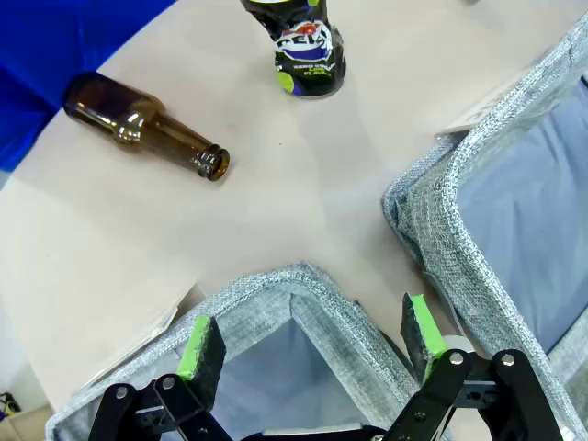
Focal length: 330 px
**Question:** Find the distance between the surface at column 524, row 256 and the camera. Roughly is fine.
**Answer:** 22 centimeters

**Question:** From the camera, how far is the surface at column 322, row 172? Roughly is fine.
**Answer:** 25 centimeters

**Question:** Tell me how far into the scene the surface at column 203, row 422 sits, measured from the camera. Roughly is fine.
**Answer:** 8 centimeters

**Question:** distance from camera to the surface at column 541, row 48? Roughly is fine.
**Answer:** 23 centimeters

